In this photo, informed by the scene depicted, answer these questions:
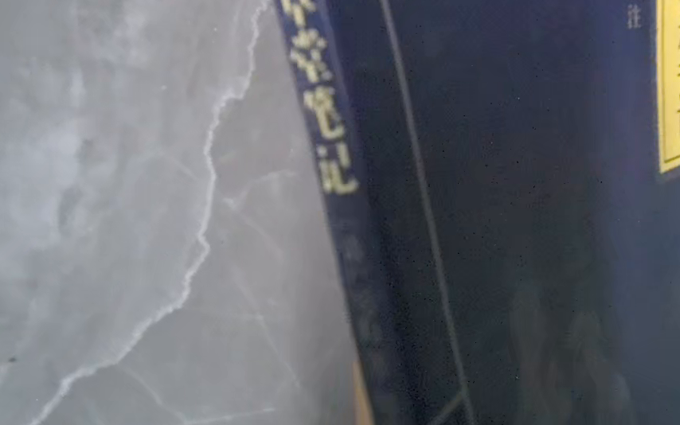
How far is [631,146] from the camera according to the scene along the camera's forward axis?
0.339 ft

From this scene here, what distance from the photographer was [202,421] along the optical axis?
0.167 meters

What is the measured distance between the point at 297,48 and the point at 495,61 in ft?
0.099

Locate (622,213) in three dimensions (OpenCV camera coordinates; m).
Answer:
(0.058, 0.001, 0.103)

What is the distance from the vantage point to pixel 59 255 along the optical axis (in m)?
0.148

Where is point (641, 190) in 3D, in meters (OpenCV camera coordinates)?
(0.065, -0.004, 0.106)

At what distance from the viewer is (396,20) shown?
0.067 meters

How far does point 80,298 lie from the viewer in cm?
15.1

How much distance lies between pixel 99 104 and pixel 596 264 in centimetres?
11.5

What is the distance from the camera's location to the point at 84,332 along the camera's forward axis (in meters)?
0.153

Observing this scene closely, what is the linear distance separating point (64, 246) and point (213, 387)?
0.048 metres

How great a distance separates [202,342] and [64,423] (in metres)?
0.029

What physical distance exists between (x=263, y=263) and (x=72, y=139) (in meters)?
0.051

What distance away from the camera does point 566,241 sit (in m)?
0.092

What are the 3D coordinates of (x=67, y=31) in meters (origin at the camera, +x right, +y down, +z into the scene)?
(-0.054, -0.037, 0.142)

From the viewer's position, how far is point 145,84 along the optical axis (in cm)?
14.9

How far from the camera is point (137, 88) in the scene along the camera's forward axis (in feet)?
0.487
